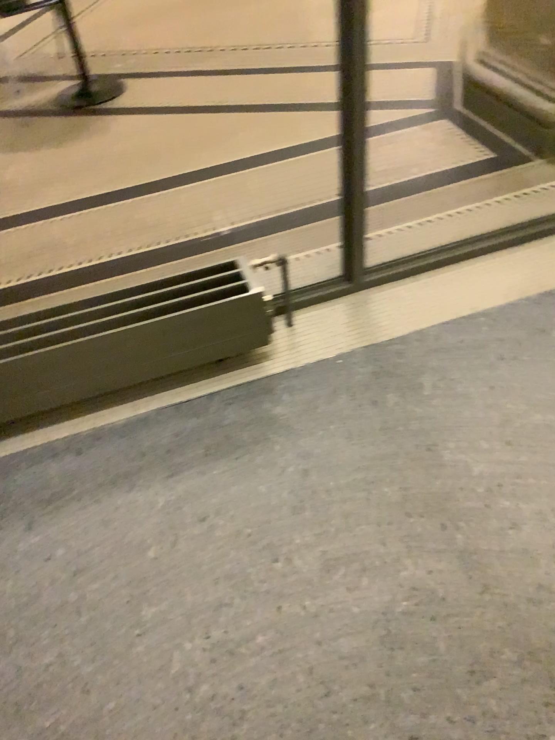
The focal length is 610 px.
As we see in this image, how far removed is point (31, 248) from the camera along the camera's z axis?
2.63m

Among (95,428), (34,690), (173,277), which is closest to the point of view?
(34,690)

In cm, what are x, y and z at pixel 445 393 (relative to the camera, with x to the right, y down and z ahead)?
(49, 9, 178)

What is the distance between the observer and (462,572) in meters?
1.38

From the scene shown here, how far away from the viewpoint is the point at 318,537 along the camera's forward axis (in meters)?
1.49

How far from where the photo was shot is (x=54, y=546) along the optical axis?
60.3 inches

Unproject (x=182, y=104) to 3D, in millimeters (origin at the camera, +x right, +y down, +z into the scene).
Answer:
(-567, -1557, 3688)

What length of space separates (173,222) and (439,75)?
67.3 inches

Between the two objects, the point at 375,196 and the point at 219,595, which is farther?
the point at 375,196

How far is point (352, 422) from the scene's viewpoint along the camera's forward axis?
174 centimetres

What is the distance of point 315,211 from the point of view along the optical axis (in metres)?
2.61

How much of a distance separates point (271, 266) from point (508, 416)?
3.08 feet

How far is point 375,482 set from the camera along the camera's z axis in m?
1.59

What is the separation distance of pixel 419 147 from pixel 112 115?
1.88 m

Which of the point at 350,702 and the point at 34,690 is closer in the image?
the point at 350,702

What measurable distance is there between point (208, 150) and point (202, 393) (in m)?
1.76

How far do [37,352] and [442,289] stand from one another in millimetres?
1336

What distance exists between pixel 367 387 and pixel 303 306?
450 mm

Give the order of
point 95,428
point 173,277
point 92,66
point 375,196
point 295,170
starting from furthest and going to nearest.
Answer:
point 92,66 → point 295,170 → point 375,196 → point 173,277 → point 95,428

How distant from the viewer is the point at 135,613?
1.39 m

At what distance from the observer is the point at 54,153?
3.34m

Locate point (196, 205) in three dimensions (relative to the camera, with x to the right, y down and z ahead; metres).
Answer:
(-0.36, -0.71, 2.77)

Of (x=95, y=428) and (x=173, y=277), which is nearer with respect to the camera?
(x=95, y=428)
